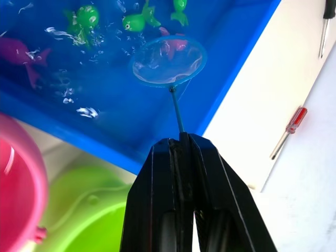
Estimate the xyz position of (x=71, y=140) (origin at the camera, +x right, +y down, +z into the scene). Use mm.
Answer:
(-59, 10, 126)

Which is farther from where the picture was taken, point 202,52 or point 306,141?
point 306,141

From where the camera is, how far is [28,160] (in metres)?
0.103

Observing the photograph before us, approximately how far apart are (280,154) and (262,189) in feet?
0.315

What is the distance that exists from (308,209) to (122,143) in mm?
438

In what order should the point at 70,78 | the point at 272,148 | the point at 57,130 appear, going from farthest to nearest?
the point at 272,148, the point at 70,78, the point at 57,130

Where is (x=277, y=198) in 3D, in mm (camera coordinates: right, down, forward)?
(256, 173, 474)

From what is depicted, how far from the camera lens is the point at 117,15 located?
0.610ft

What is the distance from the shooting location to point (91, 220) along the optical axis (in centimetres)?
13.7

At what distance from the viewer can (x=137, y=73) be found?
0.575ft

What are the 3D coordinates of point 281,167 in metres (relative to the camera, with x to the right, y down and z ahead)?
(0.273, 0.104, 0.487)

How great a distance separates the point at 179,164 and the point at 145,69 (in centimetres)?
12.6

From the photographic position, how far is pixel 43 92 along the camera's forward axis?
165mm

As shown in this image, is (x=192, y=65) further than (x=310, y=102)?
No

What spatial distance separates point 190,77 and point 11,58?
0.453ft

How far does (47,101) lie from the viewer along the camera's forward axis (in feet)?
0.550

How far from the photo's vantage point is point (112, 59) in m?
0.194

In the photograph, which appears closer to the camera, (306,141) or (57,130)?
(57,130)

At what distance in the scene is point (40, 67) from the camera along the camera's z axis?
0.159 meters

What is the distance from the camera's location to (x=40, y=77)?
161mm

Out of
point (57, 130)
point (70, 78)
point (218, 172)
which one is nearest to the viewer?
point (218, 172)

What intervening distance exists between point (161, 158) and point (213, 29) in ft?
0.754
